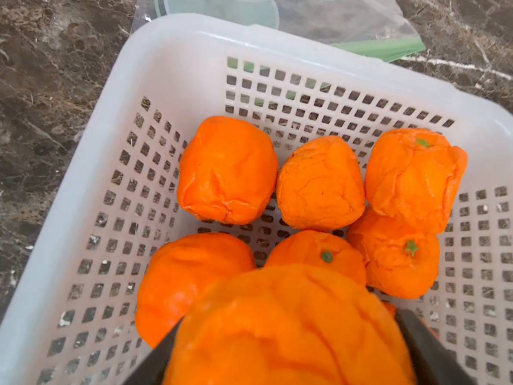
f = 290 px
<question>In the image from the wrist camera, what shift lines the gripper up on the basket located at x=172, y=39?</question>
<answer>left by 76 mm; up by 72 mm</answer>
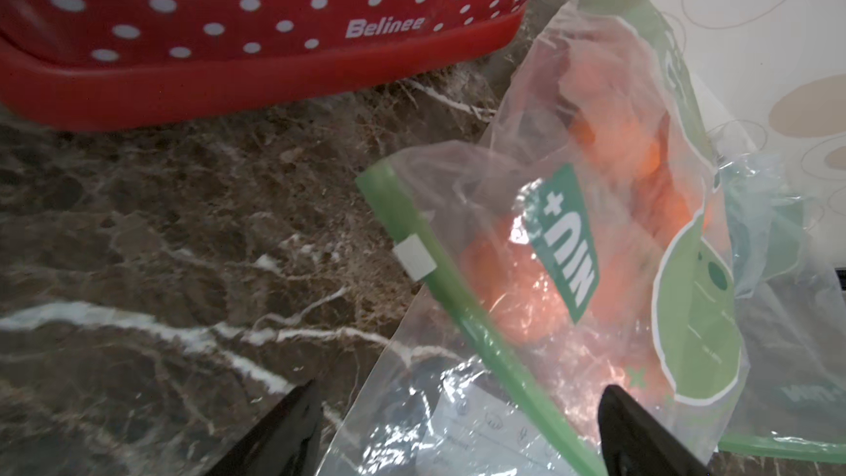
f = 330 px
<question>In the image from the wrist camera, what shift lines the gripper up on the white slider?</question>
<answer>left by 14 mm; up by 27 mm</answer>
